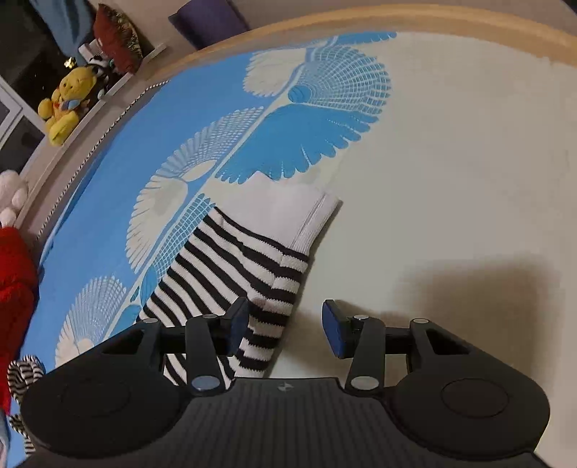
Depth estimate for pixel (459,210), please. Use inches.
6.1 in

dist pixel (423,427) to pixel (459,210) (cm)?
15.7 cm

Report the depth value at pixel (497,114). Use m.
0.168 m

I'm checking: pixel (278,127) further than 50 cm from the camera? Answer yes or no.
No

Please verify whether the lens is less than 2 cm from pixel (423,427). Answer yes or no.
No

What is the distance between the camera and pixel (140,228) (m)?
0.328 m

